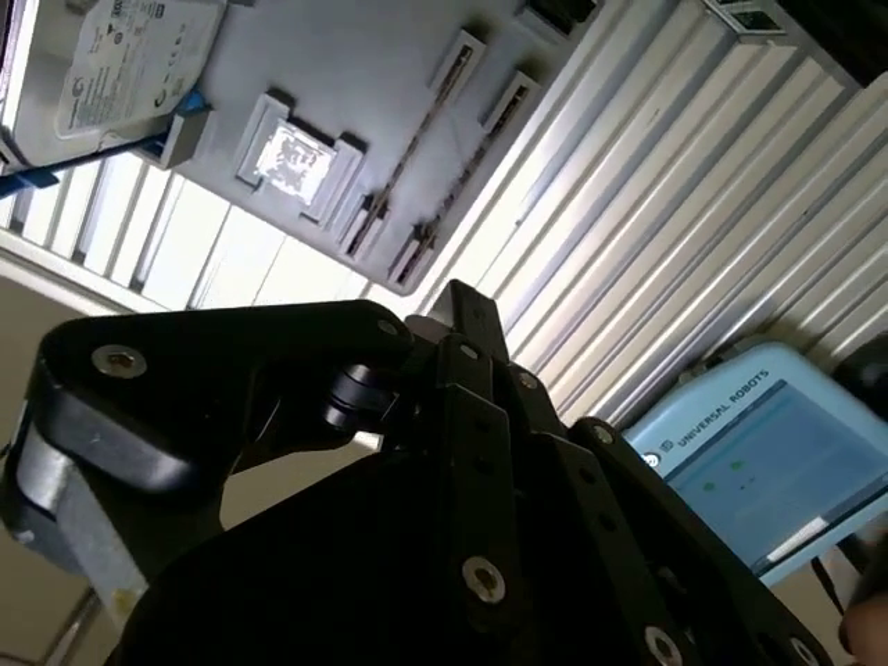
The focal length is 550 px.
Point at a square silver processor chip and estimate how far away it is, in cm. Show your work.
Position in the image: (294, 160)
Edge pixels: (265, 146), (325, 178)
Size in pixels = sqrt((325 - 265)^2 + (178 - 146)^2) = 68 px
True size: about 3.8 cm
Depth = focal length * true size / size in pixels = 550 * 3.8 / 68 = 30.7 cm
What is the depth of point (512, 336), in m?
0.398
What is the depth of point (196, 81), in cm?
30.1
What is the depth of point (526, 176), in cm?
34.2
